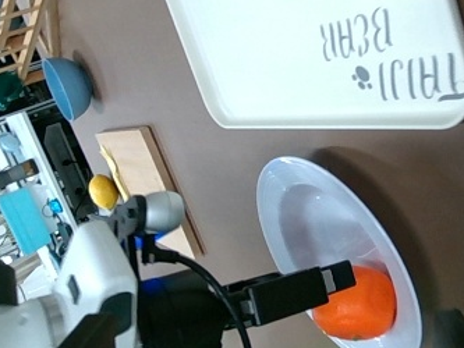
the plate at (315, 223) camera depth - 536 millimeters.
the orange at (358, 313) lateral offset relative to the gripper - Right 54 millimeters.
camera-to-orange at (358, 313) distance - 458 millimeters.
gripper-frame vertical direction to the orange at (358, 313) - Down.
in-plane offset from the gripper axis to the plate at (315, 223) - Right 18 millimeters; down 84 millimeters.
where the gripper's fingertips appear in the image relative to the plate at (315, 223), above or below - Below.
